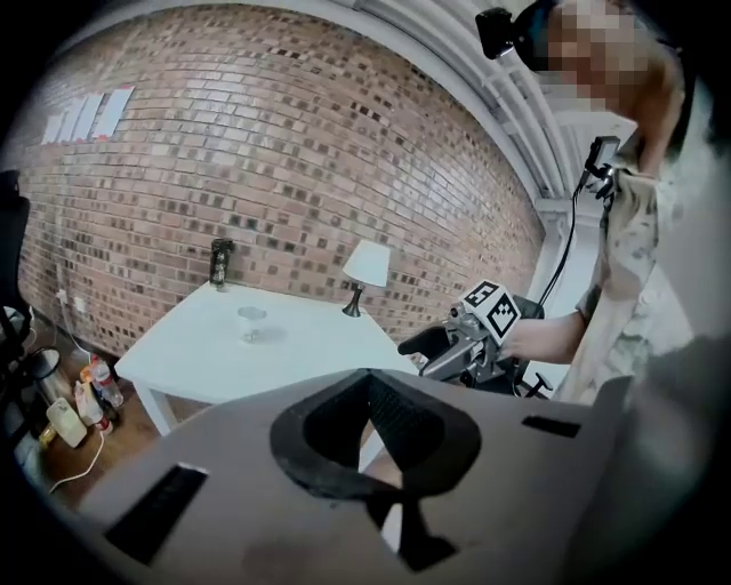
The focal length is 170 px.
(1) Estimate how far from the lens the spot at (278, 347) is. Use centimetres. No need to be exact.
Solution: 44 cm
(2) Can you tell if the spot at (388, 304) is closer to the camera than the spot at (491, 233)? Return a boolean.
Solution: True
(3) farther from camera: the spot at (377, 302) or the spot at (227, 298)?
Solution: The spot at (377, 302)
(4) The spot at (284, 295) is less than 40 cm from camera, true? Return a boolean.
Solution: False
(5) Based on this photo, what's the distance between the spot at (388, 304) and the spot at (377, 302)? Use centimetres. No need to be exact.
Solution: 9 cm
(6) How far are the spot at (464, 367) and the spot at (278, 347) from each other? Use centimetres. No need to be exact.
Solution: 45 cm
